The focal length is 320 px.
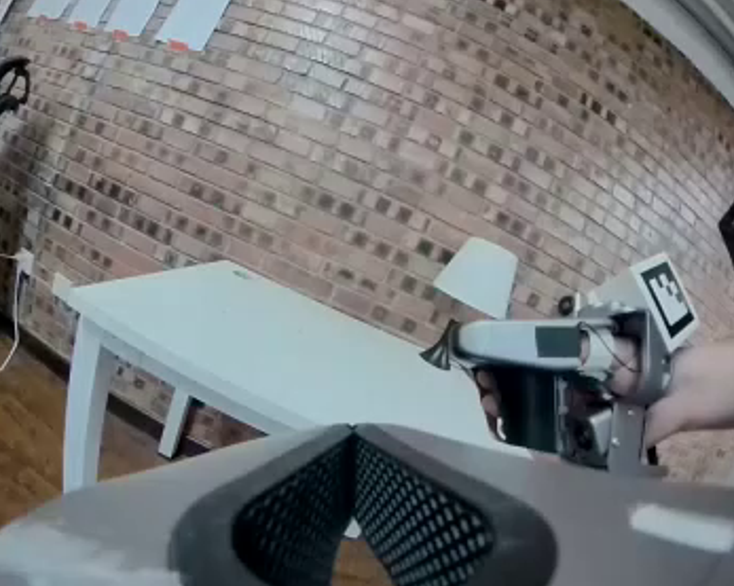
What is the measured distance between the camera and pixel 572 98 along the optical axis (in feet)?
2.956

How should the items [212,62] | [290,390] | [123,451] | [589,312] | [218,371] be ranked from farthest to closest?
[123,451]
[212,62]
[290,390]
[218,371]
[589,312]

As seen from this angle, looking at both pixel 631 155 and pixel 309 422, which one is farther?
pixel 631 155

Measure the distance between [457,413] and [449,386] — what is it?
157 mm

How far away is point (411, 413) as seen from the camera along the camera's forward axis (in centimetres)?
53.1

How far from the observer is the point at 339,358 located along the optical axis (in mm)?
627

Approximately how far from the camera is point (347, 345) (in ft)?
2.368

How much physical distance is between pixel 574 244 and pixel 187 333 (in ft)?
3.718

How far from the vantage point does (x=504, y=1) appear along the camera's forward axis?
835 mm

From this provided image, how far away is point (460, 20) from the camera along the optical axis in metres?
0.846

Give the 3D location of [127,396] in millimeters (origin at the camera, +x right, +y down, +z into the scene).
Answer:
(-895, 413, 1011)

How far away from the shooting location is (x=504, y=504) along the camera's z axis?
63mm

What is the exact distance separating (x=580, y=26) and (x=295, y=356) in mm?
1480

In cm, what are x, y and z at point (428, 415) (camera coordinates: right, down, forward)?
(10.9, 21.6, 54.9)

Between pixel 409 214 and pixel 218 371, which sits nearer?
pixel 218 371

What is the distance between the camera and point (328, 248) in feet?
3.132

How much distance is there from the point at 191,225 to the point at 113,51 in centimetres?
79.7

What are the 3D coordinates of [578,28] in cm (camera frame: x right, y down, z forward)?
(81.7, -96.3, 85.6)

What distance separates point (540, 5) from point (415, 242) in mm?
1027

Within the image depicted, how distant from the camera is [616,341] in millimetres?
196

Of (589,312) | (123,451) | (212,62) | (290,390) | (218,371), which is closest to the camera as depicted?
(589,312)

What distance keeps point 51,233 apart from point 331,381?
1272 millimetres

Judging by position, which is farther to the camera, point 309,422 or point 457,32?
point 457,32
